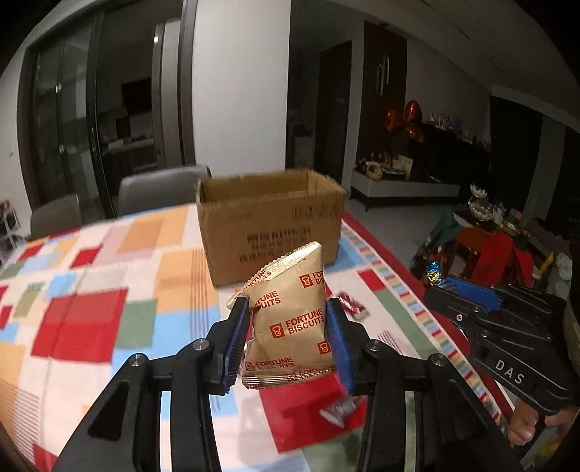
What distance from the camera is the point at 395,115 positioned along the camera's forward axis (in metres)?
2.058

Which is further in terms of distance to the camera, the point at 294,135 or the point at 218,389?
the point at 294,135

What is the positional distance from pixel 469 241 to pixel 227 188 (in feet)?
2.154

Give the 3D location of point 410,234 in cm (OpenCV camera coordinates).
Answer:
(125.9, -12.5, 203.0)

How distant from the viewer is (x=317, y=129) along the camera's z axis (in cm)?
325.7

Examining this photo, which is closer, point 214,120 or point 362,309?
point 362,309

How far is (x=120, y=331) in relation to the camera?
0.888ft

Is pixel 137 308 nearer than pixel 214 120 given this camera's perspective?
Yes

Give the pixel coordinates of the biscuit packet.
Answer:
(290, 320)

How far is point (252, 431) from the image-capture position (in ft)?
0.606

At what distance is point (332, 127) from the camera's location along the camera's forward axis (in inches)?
110.47

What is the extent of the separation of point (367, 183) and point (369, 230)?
0.557m

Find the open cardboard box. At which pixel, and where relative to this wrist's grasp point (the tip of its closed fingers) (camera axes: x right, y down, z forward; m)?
(270, 232), offset (-0.026, -0.056, 0.213)

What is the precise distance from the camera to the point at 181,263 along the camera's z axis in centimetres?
42.7

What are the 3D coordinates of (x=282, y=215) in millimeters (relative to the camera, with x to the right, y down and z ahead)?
(-7, -48, 333)

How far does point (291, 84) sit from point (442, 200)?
3144 millimetres

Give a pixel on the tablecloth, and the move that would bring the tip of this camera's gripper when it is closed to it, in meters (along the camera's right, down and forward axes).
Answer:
(109, 291), offset (-0.361, 0.054, 0.208)

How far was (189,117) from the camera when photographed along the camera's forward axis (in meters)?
1.098

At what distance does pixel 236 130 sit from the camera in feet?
4.069

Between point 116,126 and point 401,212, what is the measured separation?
14.775ft
